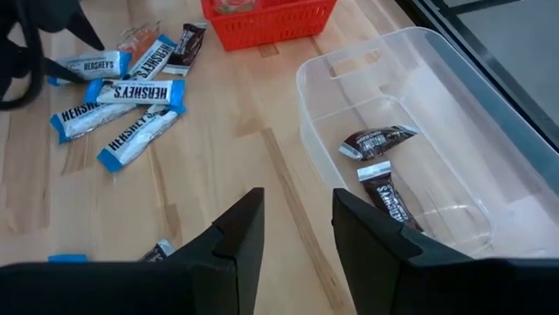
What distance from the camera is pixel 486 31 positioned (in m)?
1.56

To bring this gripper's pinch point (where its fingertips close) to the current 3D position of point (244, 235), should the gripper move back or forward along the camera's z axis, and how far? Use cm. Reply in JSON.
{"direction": "back", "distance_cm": 4.0}

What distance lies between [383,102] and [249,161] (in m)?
0.16

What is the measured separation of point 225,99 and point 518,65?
1778 mm

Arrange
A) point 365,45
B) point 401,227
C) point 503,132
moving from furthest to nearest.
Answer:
point 503,132
point 365,45
point 401,227

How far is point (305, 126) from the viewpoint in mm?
257

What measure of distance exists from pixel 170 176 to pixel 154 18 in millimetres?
233

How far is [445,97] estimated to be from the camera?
1.025ft

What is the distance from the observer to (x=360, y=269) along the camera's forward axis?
0.08 metres

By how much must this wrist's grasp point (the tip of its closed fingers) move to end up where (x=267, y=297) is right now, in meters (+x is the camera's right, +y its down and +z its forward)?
(-0.019, 0.093, 0.115)

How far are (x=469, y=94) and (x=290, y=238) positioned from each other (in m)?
0.26

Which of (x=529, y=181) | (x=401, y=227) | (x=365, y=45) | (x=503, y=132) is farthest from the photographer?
(x=503, y=132)

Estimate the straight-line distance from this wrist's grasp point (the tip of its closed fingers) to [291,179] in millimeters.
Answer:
160

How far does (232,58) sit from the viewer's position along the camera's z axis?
1.115 ft

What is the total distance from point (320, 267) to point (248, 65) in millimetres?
233

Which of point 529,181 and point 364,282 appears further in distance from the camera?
point 529,181

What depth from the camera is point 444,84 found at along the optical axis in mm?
321

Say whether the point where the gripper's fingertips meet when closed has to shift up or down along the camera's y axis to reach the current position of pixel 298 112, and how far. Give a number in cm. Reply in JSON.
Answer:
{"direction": "up", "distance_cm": 6.5}

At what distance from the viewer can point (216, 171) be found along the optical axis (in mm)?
273

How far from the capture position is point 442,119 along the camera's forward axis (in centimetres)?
30.0

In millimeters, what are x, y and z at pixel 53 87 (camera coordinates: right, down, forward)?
(-256, -77, 320)

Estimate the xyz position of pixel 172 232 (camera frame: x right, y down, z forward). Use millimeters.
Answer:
(-92, 67, 247)

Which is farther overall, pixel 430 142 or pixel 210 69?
pixel 210 69

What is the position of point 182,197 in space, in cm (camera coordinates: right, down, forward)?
(-8.8, 3.8, 26.1)

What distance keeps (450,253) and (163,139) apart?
10.94 inches

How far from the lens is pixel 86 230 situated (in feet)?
0.81

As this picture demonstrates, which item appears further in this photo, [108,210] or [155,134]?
[155,134]
